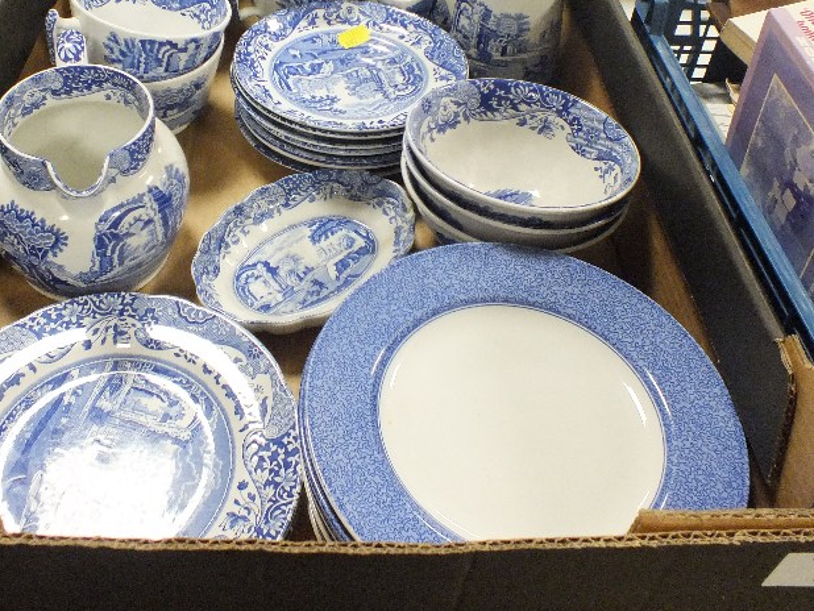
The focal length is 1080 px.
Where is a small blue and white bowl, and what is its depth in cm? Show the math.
Location: (522, 152)
Opposite edges: (406, 123), (638, 178)
Span in the image = √((638 - 406)² + (178 - 123)²) = 238 px
Physical span ≈ 16.9 cm
Depth = focal length · physical span / span in the image = 1080 · 16.9 / 238 = 76.7 cm
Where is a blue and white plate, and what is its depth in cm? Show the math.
Location: (510, 402)
Opposite edges: (300, 386), (735, 418)
Span in the image = √((735 - 300)² + (418 - 386)²) = 436 px
Physical span ≈ 25.2 cm
Depth = focal length · physical span / span in the image = 1080 · 25.2 / 436 = 62.4 cm
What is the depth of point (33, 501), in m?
0.62
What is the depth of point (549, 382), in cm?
64.4
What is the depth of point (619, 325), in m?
0.65
